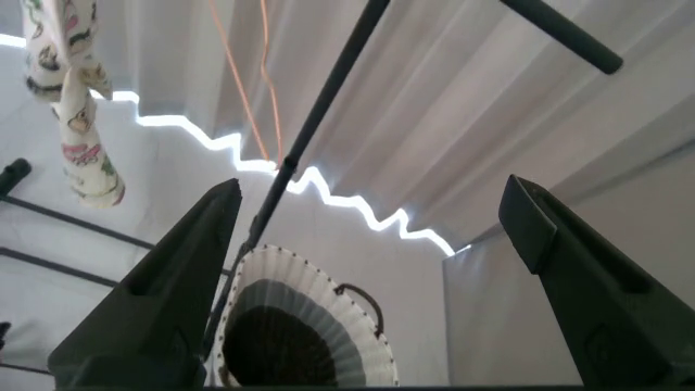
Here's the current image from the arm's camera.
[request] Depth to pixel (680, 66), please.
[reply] 92.9 cm
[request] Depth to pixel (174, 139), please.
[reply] 133.6 cm
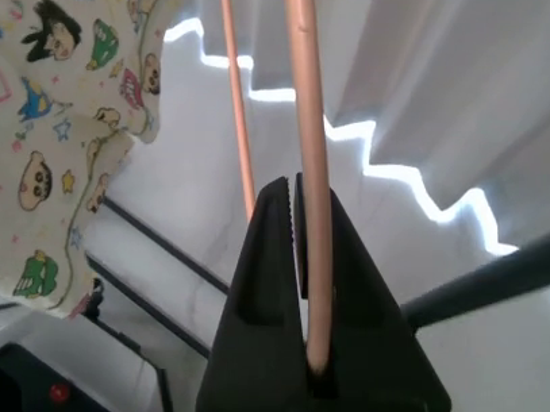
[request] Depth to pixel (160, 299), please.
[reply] 106.9 cm
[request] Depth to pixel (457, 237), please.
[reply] 117.2 cm
